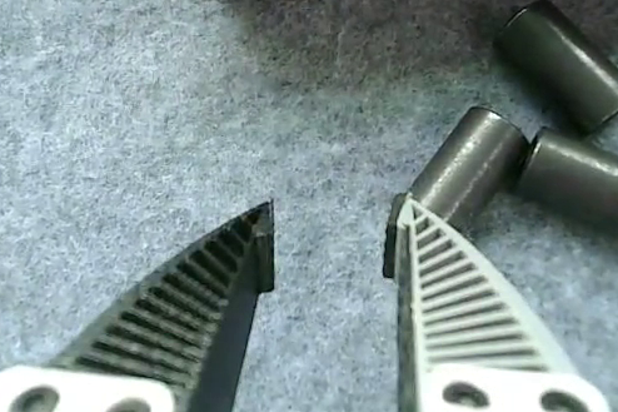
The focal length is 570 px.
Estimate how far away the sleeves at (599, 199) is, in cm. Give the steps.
Real size ≈ 1.7 cm
Opposite edges: (589, 225), (617, 155)
Size in the image = sqrt((617 - 589)^2 + (225 - 155)^2) = 75 px
Depth = focal length * real size / size in the image = 570 * 1.7 / 75 = 12.9 cm
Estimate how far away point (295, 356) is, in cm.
13.7
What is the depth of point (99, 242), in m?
0.151
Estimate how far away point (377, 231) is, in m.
0.141
